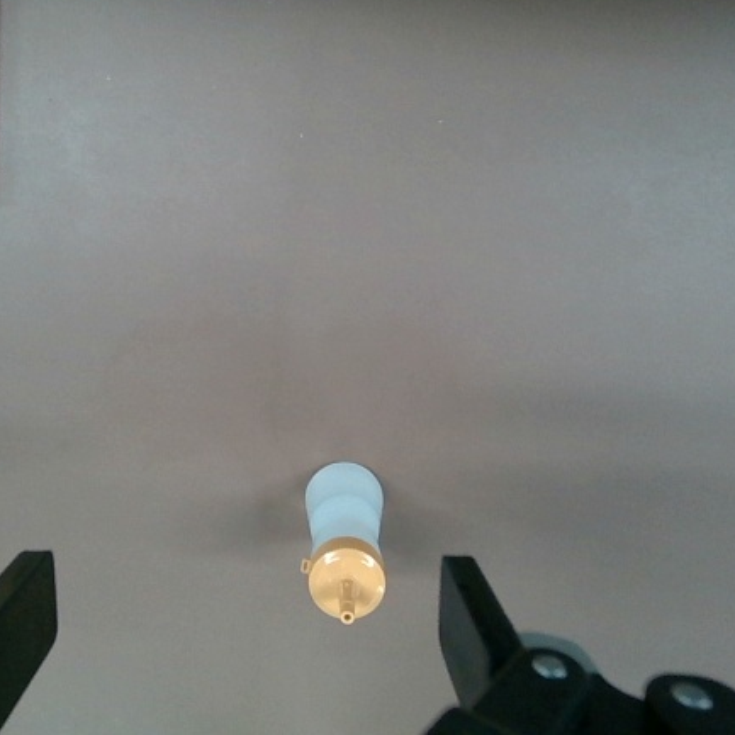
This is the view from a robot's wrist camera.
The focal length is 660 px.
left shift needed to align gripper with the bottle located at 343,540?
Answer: No
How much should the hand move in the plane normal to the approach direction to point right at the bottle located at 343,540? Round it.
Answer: 0.05 m to the right / 0.12 m down.
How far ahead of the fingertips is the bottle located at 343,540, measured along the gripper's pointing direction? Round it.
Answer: Approximately 0.29 m.
